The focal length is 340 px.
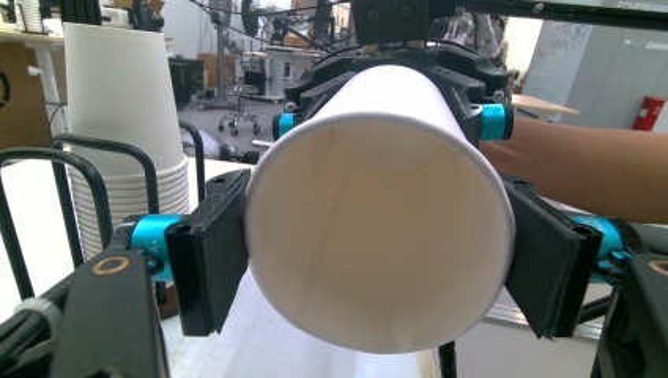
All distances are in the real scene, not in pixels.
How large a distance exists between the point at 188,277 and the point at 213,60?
4.612 m

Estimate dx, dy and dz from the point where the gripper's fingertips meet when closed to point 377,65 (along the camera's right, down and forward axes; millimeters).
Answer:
(14, -76, 76)

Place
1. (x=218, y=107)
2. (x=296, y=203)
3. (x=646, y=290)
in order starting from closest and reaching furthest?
(x=646, y=290)
(x=296, y=203)
(x=218, y=107)

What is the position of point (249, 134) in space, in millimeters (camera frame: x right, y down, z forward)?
(-819, -528, 3316)

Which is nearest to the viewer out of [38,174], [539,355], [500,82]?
[500,82]

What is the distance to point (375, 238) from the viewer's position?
0.417 feet

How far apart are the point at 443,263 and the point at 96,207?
0.180 meters

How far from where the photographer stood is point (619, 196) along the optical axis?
0.297m

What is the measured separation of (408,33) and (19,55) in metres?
2.636

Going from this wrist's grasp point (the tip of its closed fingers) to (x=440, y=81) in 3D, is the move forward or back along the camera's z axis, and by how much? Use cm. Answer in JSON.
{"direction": "forward", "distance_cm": 5.5}

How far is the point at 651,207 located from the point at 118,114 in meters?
0.423

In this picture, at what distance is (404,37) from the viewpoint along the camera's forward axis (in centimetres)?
19.1

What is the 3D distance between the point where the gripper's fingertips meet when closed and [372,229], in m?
0.020

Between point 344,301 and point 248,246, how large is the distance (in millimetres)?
35

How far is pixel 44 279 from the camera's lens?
0.276 m

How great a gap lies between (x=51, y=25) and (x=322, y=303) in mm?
2491

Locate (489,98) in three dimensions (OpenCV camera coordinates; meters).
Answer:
(0.074, -0.043, 0.162)

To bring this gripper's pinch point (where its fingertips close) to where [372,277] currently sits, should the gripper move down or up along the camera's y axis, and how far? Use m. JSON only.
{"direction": "down", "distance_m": 0.022}

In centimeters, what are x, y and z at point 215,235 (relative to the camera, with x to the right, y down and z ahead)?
(-2.7, 1.0, 7.6)

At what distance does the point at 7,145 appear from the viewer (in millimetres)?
2010

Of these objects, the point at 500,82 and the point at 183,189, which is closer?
the point at 500,82

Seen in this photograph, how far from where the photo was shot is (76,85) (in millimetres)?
207

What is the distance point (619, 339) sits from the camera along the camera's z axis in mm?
64

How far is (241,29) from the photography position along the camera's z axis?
3986 millimetres

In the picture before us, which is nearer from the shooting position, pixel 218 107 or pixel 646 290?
pixel 646 290

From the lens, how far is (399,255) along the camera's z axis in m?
0.118

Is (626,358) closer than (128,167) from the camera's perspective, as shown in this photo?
Yes
